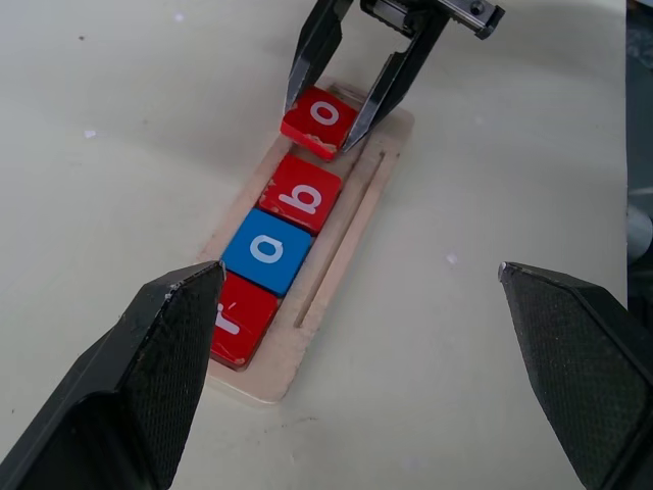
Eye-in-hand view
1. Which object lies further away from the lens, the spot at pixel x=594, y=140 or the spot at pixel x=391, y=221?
The spot at pixel x=594, y=140
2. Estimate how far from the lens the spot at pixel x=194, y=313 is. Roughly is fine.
~0.08 m
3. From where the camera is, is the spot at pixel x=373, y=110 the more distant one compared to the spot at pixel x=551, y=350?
Yep
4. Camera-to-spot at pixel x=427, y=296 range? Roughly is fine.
~0.19 m
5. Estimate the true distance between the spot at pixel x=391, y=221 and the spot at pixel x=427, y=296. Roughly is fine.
~0.04 m
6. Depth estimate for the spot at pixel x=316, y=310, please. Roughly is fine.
~0.18 m
